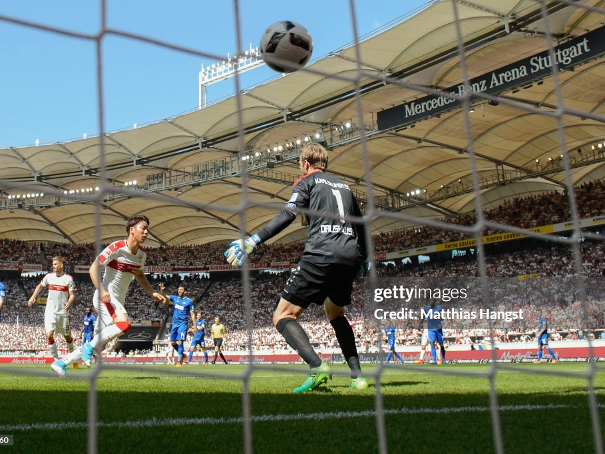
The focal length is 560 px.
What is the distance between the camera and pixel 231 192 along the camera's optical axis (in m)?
28.7

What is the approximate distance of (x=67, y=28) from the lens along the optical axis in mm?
2280

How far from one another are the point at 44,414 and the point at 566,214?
1013 inches

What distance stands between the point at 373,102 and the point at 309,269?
684 inches

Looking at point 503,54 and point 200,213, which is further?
point 200,213

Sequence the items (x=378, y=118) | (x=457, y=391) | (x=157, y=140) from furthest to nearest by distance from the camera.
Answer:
(x=157, y=140) > (x=378, y=118) > (x=457, y=391)

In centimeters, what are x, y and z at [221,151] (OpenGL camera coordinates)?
(-356, 331, -2437)

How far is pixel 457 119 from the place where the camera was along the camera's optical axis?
21.0 meters

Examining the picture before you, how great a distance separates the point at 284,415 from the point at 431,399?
1287 mm

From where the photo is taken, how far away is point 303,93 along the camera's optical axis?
19891 mm

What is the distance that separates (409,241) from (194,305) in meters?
14.4

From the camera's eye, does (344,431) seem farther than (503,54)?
No

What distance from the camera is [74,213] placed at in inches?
1234

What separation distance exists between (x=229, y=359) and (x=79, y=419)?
21.7 metres

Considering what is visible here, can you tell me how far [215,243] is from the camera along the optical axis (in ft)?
125

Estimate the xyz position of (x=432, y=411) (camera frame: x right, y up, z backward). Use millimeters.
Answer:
(818, -1154, -3502)

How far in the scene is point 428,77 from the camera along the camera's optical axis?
19.1 meters

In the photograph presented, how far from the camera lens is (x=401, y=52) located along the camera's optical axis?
694 inches

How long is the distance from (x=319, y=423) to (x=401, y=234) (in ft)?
99.6

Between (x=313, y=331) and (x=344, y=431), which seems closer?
(x=344, y=431)

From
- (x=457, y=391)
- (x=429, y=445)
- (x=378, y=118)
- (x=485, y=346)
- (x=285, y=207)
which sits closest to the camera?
(x=429, y=445)

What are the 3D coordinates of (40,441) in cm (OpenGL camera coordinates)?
(-121, -99, -256)

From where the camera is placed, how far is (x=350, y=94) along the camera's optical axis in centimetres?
1972
